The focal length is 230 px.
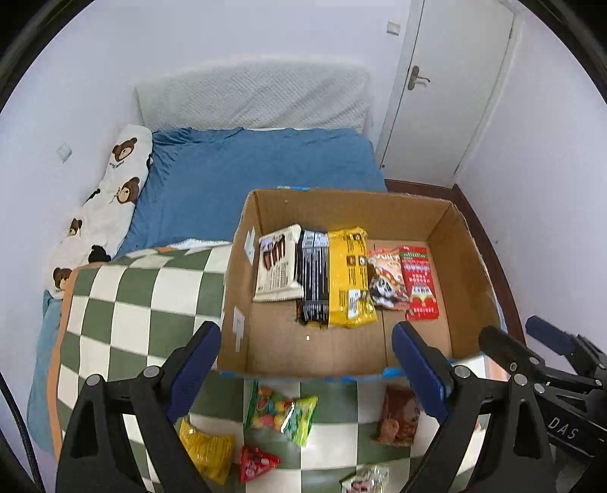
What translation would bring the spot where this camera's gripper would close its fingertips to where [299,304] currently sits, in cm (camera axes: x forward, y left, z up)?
(19.0, 0.9, -3.1)

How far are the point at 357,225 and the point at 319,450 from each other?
1.153 feet

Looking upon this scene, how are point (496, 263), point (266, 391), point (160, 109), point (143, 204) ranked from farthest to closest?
point (496, 263)
point (160, 109)
point (143, 204)
point (266, 391)

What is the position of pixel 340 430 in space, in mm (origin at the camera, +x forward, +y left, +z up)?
(247, -45, -232)

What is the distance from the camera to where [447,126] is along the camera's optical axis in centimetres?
136.3

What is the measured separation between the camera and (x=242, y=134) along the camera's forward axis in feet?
4.029

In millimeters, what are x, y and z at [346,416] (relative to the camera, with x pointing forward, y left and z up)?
(256, -54, -215)

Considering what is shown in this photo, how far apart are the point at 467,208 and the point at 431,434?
6.945ft

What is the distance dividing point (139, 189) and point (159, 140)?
0.509m

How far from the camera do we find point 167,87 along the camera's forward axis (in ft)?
3.205

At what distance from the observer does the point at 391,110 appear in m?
1.315

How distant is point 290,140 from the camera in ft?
3.990

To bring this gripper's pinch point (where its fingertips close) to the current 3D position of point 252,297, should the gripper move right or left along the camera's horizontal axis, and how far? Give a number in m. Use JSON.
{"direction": "left", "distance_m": 0.079}

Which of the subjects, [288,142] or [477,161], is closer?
[288,142]

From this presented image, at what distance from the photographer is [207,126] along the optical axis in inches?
49.41

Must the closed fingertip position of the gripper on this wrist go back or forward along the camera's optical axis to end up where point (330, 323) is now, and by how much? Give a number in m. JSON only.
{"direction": "forward", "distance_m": 0.177}

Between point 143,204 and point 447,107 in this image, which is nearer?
point 143,204

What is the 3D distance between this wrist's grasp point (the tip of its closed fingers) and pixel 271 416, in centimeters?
20.2

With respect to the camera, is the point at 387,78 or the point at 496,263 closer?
the point at 387,78

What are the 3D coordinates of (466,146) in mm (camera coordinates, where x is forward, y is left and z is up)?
(1498, -1385, 957)

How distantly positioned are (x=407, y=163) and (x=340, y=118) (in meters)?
0.758

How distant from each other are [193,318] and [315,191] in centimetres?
25.7

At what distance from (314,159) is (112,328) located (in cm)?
111.3

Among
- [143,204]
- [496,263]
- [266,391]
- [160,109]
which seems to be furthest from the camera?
[496,263]

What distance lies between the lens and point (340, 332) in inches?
12.47

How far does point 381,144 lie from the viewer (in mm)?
1570

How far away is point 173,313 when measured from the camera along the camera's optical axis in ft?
0.985
